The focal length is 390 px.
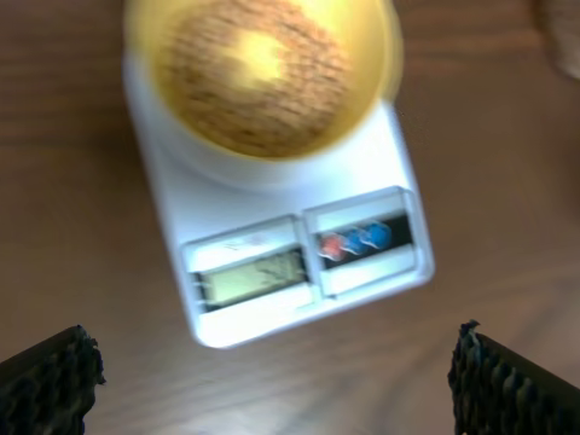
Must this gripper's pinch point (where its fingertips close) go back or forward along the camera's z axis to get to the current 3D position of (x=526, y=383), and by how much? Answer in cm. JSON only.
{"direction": "back", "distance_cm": 2.0}

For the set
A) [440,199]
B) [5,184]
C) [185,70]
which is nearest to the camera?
[185,70]

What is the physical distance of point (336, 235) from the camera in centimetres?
23.8

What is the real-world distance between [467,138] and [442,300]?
12.1 cm

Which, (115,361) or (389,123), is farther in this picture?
(389,123)

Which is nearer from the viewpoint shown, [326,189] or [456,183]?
[326,189]

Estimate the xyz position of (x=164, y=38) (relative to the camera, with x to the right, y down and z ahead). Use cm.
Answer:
(-6.0, -8.6, 18.5)

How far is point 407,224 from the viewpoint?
25.2 centimetres

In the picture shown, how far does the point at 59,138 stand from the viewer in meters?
0.23

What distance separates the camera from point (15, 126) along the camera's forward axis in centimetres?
22.0

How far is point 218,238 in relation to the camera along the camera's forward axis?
21.9cm

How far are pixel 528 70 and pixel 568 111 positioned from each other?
47 millimetres

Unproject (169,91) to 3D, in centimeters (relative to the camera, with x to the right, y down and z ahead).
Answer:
(-5.5, -5.8, 17.9)

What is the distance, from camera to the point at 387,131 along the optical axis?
0.25m

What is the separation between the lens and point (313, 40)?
8.53 inches

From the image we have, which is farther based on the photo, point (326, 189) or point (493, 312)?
point (493, 312)

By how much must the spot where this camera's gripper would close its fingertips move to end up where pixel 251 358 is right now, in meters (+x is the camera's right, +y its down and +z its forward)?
(-0.020, 0.052, 0.143)

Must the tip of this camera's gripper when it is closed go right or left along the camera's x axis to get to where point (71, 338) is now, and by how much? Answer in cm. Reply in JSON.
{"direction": "left", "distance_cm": 4.6}

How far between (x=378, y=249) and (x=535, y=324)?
0.475 ft

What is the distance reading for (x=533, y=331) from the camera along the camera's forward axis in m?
0.29

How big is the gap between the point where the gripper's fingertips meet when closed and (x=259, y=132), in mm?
129

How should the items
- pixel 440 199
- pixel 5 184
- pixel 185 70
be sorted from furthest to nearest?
pixel 440 199 > pixel 5 184 > pixel 185 70

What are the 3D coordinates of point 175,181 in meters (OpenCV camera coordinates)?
(-0.063, -0.020, 0.215)

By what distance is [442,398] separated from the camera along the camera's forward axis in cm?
26.5

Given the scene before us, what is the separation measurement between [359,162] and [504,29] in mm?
186

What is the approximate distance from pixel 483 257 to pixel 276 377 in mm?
170

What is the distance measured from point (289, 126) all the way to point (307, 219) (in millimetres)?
58
